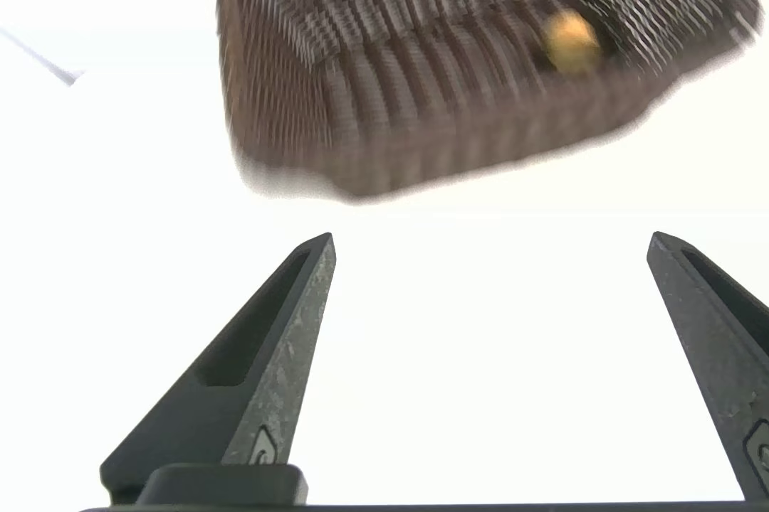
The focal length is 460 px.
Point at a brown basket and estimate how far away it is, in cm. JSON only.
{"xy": [394, 93], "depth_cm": 38.3}
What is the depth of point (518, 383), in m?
0.314
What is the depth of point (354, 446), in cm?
31.3
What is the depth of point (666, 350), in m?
0.309
